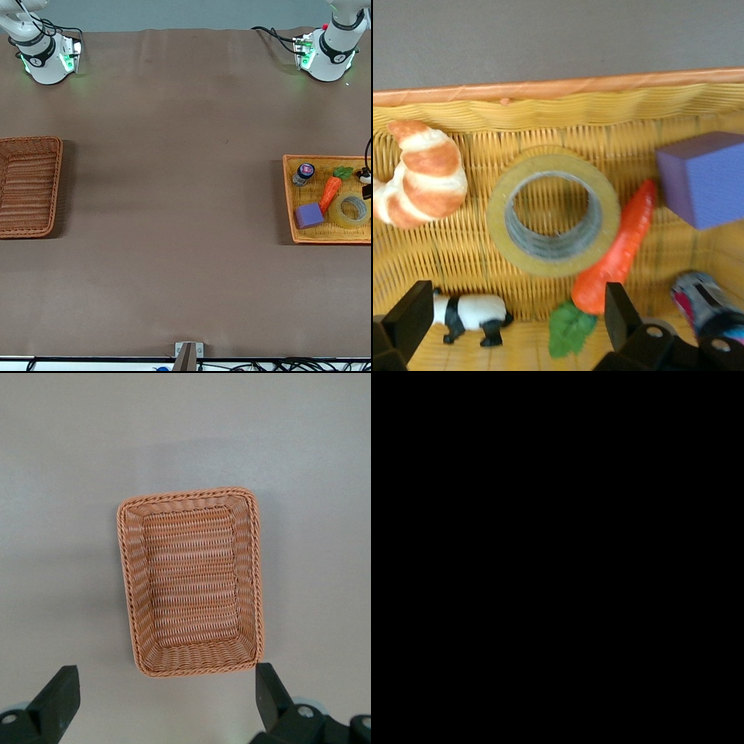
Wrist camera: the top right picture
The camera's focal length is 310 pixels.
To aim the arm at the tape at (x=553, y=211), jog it twenty-six millimetres right and twenty-four millimetres up.
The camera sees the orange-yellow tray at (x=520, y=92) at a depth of two hundred twenty-one millimetres.
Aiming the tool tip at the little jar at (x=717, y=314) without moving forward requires one hundred sixty-five millimetres right and fifty-six millimetres down.
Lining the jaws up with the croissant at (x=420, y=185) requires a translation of eighty-six millimetres left and fifty-five millimetres up.
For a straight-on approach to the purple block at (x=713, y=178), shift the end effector one hundred forty-five millimetres right and sixty-two millimetres up.
